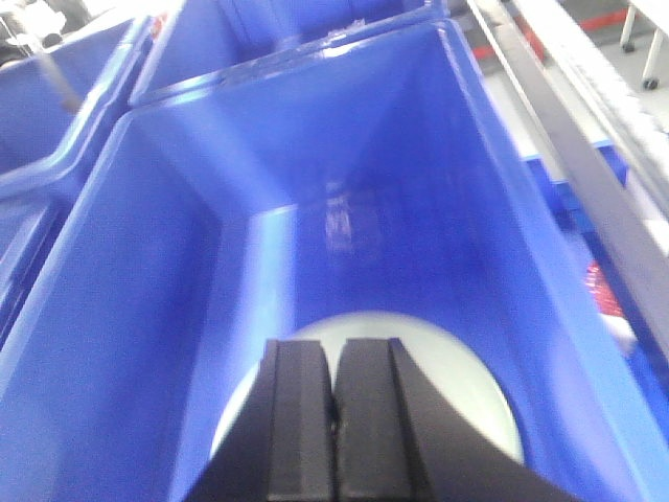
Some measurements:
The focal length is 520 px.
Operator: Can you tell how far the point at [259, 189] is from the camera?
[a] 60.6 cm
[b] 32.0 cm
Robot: [a]
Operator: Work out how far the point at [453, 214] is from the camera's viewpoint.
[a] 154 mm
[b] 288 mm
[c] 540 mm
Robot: [c]
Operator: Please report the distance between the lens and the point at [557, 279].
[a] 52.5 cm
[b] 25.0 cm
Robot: [b]
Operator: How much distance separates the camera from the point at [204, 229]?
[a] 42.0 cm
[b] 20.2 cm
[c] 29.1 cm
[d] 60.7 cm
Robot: [d]
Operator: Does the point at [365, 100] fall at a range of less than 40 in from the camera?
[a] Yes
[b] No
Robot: [a]
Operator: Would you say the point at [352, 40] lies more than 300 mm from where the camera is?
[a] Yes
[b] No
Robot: [a]
